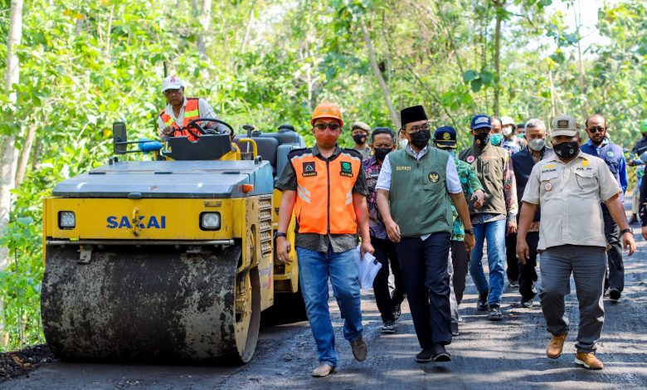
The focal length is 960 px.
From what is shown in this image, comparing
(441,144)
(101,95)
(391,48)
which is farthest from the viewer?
(391,48)

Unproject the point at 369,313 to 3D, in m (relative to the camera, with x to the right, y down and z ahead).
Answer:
(0.49, 1.26, 10.30)

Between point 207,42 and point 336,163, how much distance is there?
68.2 feet

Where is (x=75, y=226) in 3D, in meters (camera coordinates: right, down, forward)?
(-1.83, 0.24, 7.12)

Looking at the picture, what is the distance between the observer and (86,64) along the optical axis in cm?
1728

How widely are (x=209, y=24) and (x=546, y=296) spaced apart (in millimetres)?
21826

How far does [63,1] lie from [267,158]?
33.6 feet

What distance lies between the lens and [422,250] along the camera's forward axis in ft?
24.1

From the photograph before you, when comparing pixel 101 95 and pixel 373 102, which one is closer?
pixel 101 95

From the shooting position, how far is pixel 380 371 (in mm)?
7145

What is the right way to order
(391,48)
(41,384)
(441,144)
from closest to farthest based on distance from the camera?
(41,384), (441,144), (391,48)

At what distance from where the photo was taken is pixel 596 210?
724cm

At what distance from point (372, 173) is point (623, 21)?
17.6 m

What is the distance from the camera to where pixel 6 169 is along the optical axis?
15797mm

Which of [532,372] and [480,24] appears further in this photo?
[480,24]

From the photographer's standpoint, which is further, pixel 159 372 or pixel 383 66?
pixel 383 66

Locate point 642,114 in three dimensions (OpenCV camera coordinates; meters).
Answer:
(10.61, -2.69, 32.06)

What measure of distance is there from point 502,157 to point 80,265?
4843 mm

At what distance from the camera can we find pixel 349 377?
692 centimetres

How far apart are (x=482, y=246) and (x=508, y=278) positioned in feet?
5.70

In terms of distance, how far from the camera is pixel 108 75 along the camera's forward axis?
16.8 meters

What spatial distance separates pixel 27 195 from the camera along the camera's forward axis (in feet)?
45.7

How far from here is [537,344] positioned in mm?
8195
